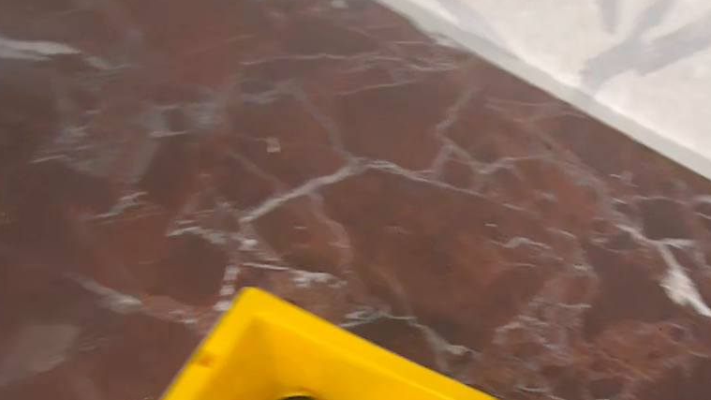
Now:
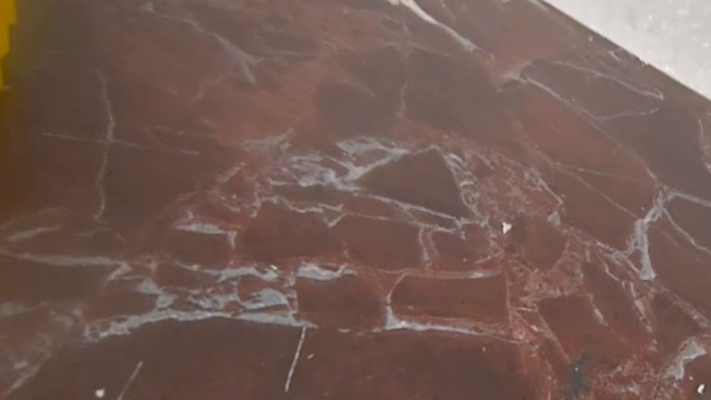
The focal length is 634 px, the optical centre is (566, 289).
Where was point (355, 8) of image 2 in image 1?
[650, 324]
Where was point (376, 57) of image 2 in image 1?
[665, 382]
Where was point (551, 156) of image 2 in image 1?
out of view
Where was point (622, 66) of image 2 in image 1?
out of view
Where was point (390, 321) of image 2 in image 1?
out of view
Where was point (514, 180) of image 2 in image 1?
out of view
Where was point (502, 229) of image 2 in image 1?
out of view
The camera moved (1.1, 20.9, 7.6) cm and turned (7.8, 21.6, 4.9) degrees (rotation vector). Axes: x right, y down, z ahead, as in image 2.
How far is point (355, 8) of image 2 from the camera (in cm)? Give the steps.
Same point in image 1: (650, 324)
Lens distortion: small, but non-square pixels can throw off triangulation
Depth: about 31.5 cm
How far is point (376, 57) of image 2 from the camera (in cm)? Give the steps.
Same point in image 1: (665, 382)
Lens distortion: small, but non-square pixels can throw off triangulation
Depth: about 29.7 cm
